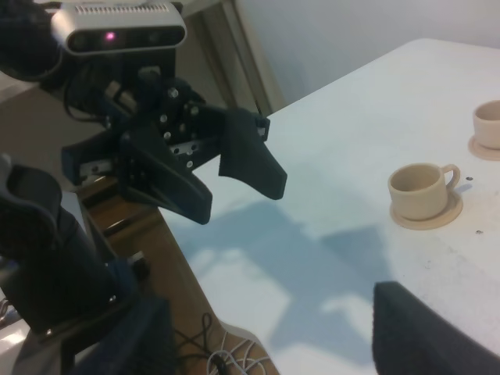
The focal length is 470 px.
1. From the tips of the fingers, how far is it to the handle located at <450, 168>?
~18 in
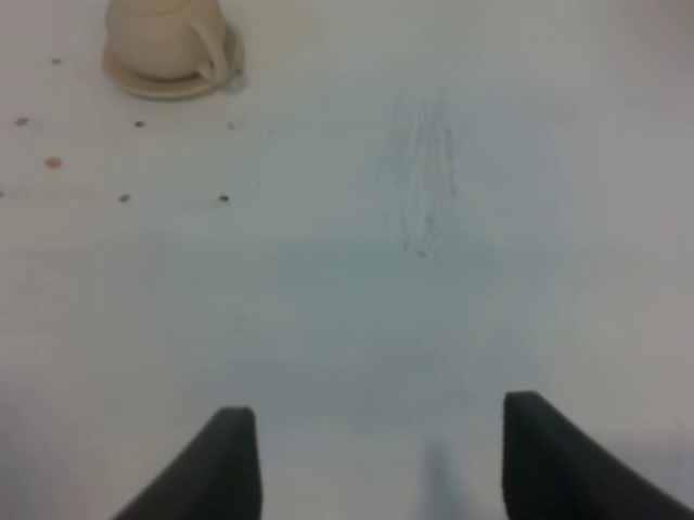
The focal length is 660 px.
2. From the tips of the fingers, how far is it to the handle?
~17 in
